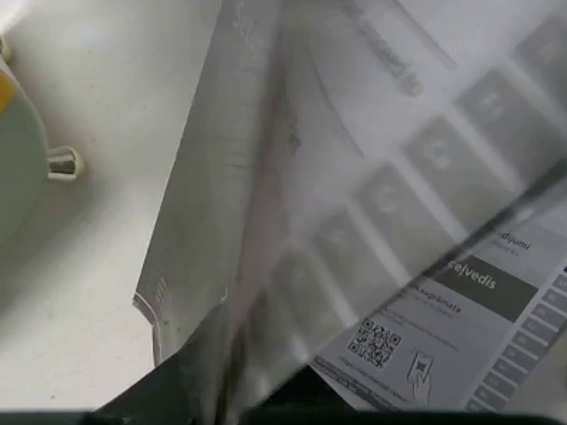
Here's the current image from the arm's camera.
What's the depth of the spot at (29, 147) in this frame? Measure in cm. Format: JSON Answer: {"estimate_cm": 31.1}
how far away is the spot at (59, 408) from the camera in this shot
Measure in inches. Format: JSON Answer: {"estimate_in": 13.2}
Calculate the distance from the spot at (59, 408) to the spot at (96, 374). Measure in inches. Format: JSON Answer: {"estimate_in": 1.4}
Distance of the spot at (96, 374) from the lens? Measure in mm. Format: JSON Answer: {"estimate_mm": 334}
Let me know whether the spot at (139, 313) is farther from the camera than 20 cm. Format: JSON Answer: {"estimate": true}
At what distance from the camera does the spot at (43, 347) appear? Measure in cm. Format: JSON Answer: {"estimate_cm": 35.2}
